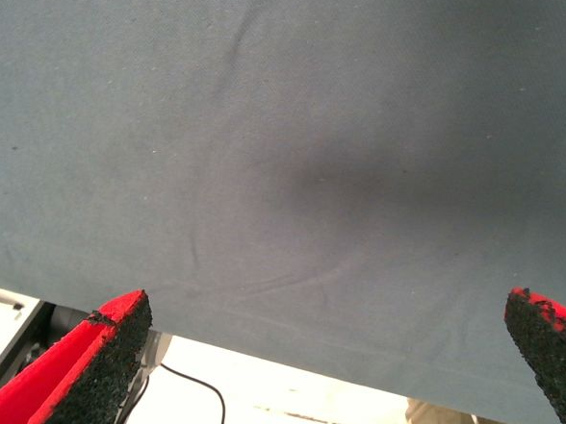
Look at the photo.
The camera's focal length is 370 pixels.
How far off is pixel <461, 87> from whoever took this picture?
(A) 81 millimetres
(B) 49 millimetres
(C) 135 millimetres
C
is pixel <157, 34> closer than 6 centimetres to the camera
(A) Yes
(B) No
B
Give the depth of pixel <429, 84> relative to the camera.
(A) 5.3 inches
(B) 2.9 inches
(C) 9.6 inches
A
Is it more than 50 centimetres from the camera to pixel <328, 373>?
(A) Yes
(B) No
B
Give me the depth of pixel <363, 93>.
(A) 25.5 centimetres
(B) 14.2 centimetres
B
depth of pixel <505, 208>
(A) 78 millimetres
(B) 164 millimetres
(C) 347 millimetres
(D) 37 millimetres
B
